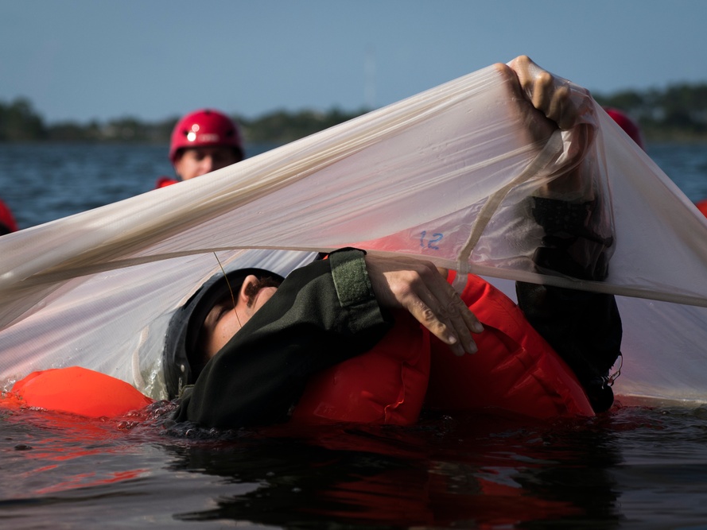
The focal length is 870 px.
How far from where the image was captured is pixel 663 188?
304 centimetres

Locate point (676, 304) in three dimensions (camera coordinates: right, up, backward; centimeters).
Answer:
(130, -16, -349)

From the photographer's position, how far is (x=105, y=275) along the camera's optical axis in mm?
3662

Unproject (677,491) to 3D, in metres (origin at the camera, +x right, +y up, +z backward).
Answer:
(0.95, -0.66, -2.54)

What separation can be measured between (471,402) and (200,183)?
1229 millimetres

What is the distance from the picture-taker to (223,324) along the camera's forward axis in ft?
10.7

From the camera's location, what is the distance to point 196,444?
292 cm

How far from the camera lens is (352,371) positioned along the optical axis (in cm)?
284

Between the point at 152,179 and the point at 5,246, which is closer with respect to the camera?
the point at 5,246

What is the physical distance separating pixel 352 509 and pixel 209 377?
2.36 feet

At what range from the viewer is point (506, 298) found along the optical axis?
3162mm

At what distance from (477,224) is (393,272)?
1.30ft

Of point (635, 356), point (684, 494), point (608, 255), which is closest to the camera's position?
point (684, 494)

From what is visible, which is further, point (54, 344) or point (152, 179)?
point (152, 179)

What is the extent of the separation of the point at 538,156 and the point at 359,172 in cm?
60

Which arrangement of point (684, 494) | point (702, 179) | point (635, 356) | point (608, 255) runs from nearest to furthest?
point (684, 494) → point (608, 255) → point (635, 356) → point (702, 179)

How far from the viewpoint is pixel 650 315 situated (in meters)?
3.53

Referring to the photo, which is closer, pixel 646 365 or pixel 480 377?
pixel 480 377

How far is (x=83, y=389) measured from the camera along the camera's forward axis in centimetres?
340

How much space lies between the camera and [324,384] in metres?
2.86

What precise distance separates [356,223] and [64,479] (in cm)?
122

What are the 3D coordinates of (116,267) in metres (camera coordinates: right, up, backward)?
(-0.80, -0.01, -2.94)

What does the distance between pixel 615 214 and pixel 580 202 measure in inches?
7.7
